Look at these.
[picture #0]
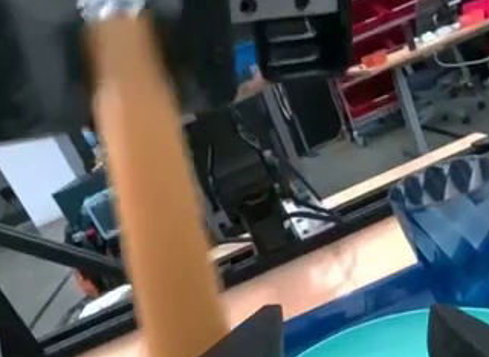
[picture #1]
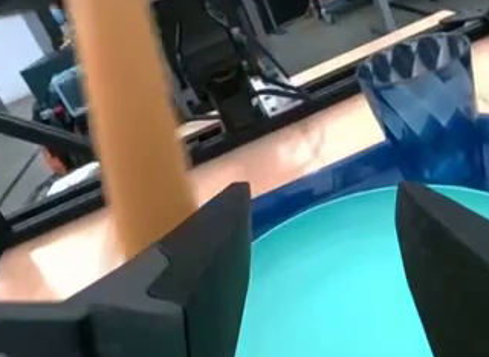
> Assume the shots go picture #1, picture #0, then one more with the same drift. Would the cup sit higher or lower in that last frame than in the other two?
Lower
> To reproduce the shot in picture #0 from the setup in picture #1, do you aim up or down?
Up
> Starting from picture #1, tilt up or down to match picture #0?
Up
